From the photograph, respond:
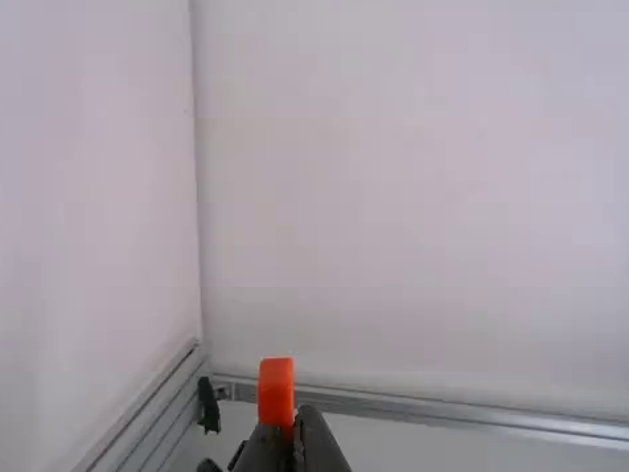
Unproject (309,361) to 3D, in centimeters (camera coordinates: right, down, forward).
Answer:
(-1.0, 24.4, 99.8)

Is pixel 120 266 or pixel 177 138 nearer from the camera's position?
pixel 120 266

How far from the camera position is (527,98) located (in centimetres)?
82.3

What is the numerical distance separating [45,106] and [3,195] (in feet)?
0.361

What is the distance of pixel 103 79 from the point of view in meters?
0.616

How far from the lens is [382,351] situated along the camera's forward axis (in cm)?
96.7

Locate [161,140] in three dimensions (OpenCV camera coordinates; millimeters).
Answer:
(-235, -146, 785)

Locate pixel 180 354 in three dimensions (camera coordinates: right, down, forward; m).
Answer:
(-0.239, 0.212, 0.902)

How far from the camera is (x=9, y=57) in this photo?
46.1 cm

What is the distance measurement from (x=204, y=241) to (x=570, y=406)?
732mm

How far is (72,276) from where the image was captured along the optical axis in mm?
572

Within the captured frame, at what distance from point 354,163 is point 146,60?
37.2 centimetres

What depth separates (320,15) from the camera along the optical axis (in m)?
0.846

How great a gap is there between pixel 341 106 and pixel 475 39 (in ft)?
0.750

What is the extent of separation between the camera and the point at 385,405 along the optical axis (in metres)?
0.953

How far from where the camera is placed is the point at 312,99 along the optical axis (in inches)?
34.68

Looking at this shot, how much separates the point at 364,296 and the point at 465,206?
23.8cm

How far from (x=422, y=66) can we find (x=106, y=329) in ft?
2.028

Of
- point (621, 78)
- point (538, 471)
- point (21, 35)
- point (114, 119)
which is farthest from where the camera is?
point (538, 471)

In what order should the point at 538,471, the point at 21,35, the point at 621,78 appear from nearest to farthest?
the point at 21,35, the point at 621,78, the point at 538,471

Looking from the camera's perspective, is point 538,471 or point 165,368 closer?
point 165,368

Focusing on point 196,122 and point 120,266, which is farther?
point 196,122

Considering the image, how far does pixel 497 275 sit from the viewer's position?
0.898m
